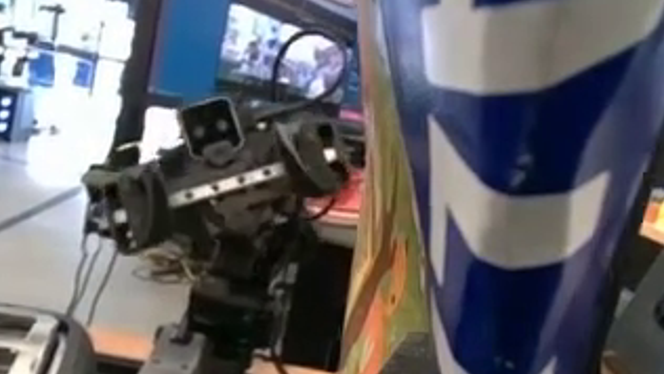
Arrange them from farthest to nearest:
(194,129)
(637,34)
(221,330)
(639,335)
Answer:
(639,335), (221,330), (194,129), (637,34)

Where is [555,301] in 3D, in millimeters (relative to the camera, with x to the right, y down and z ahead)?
(18, 9, 53)

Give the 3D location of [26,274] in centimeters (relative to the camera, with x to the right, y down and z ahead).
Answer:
(-137.0, 39.8, 312.4)

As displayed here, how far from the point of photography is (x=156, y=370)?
2.312ft

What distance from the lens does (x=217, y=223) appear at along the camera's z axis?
53.2cm

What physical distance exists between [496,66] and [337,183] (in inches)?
18.82

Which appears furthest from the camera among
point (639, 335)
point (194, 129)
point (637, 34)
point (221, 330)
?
point (639, 335)

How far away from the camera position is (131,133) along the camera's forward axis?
977mm

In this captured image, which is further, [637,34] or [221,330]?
[221,330]

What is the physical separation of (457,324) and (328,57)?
124.2 cm

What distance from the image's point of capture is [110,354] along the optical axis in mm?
726

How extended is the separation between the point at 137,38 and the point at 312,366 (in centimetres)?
51.7

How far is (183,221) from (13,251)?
3.217 meters

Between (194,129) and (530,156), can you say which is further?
(194,129)

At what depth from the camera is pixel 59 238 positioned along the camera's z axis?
3.732m

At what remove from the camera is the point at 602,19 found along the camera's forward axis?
0.146ft

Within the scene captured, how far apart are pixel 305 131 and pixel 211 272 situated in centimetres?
19.4

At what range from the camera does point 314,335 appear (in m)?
1.006

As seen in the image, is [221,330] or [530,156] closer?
[530,156]

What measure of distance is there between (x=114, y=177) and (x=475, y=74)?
1.612 feet

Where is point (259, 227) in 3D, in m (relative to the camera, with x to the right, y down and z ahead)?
(-0.061, 0.036, 0.587)

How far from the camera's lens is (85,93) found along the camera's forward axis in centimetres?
499.6

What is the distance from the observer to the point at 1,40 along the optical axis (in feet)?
15.682
